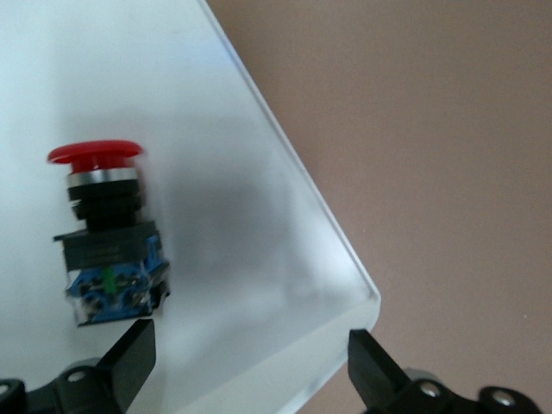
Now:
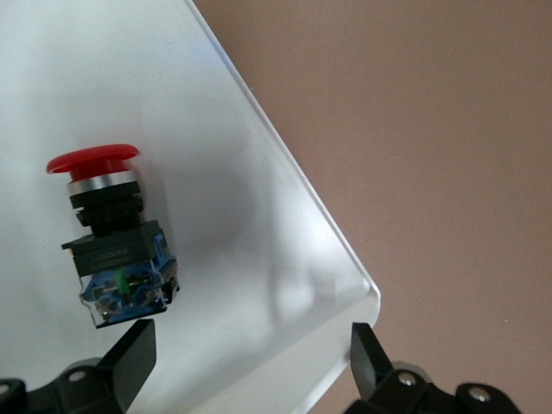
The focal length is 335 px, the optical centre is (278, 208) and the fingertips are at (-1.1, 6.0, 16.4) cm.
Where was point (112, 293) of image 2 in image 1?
[99, 292]
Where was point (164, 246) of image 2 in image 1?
[158, 248]
